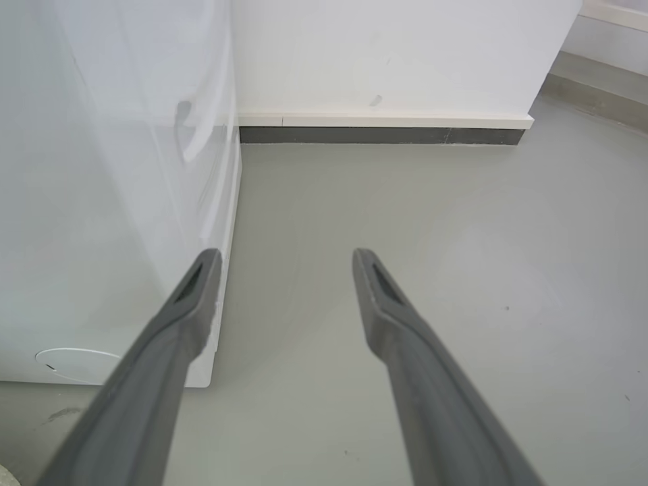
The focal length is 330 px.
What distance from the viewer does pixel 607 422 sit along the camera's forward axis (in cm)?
44.3

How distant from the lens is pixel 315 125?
2.632 feet

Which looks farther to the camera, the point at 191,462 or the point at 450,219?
the point at 450,219

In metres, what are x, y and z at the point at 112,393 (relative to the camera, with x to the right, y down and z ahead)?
(-0.041, 0.029, 0.060)

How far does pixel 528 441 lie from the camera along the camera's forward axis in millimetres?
417

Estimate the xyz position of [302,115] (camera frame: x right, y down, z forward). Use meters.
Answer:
(-0.051, -0.299, 0.776)

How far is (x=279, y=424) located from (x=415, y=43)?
28.33 inches

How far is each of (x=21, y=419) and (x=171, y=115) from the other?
41.3 centimetres

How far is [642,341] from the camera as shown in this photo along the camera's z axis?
0.54 metres

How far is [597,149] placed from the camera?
0.91 meters

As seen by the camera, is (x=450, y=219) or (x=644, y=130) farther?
(x=644, y=130)

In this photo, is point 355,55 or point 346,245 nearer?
point 346,245

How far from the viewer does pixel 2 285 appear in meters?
0.21

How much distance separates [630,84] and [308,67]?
107.6 centimetres

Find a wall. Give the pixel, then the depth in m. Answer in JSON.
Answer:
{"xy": [391, 54], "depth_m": 0.694}

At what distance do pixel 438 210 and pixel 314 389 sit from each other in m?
0.44

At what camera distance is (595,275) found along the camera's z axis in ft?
2.02

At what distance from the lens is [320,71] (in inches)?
27.94
